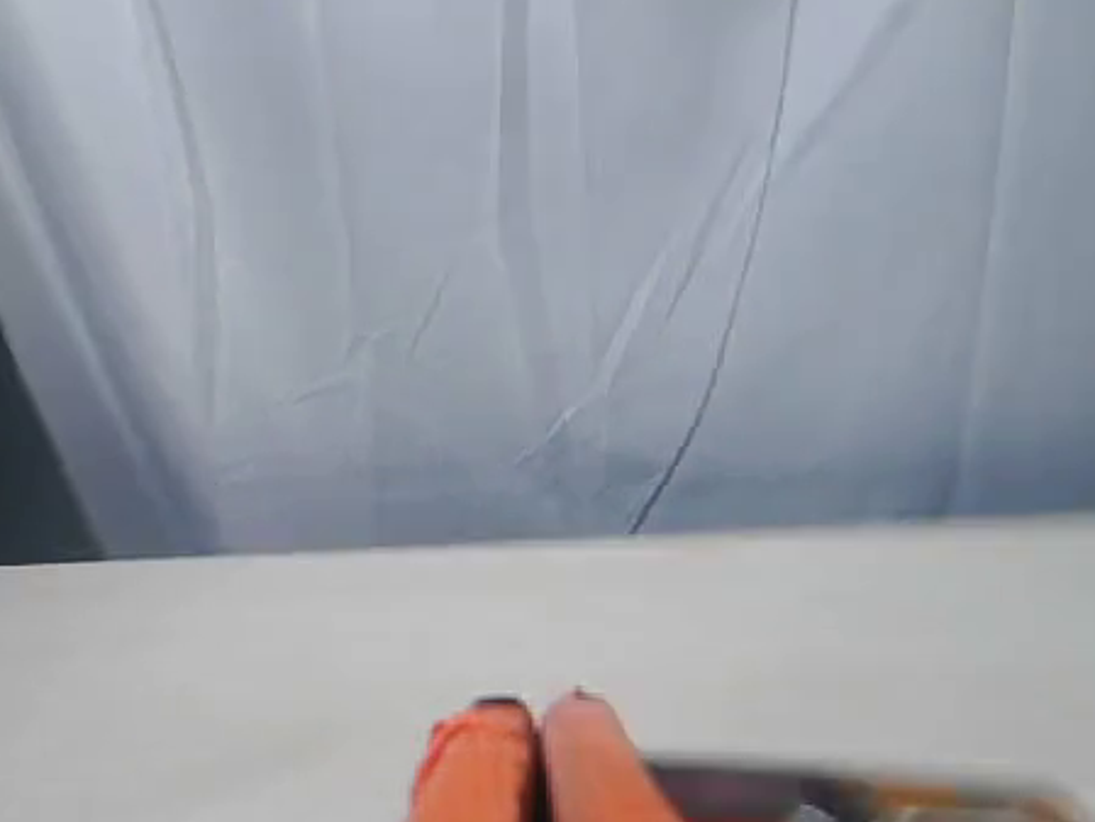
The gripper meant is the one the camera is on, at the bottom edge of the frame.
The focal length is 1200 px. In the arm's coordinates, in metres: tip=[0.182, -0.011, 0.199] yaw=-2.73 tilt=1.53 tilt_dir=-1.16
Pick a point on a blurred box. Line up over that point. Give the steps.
Blurred box: pixel (1079, 813)
Going straight down, the gripper lands: below the picture
Gap right in the picture ≈ 0.193 m
Gap up in the picture ≈ 0.229 m
Picture right, in the arm's axes = (cos(yaw), sin(yaw)) = (cos(-2.73), sin(-2.73)) = (-0.916, -0.400)
Picture up, in the arm's axes = (-sin(yaw), cos(yaw)) = (0.400, -0.916)
Move = gap right × picture right + gap up × picture up = 0.193 × (-0.916, -0.400) + 0.229 × (0.400, -0.916) = (-0.085, -0.287) m
New position = tip + move = (0.182, -0.011) + (-0.085, -0.287) = (0.097, -0.298) m
Distance to move = √((-0.085)² + (-0.287)²) = 0.299 m
Lined up before moving (within 0.02 m)? 0.299 ≥ 0.02, so no
